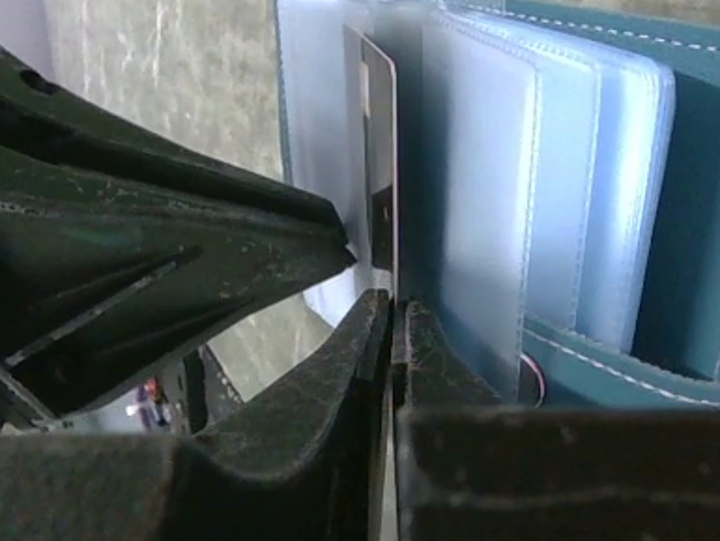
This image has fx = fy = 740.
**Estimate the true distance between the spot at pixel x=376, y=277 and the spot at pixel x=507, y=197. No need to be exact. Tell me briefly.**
approx 0.07 metres

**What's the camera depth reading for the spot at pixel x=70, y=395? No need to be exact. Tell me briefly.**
Depth: 0.19 metres.

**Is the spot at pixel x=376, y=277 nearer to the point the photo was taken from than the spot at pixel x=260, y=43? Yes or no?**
yes

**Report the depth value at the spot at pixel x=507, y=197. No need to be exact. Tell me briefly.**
I'd say 0.11 metres.

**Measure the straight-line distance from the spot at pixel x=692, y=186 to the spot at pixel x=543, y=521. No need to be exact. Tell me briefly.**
About 0.08 metres, straight-line.

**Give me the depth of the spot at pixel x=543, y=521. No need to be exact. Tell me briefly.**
Around 0.03 metres.

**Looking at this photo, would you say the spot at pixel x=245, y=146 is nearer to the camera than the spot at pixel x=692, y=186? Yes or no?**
no

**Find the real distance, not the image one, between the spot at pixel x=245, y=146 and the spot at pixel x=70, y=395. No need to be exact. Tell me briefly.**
Around 0.12 metres, point to point.

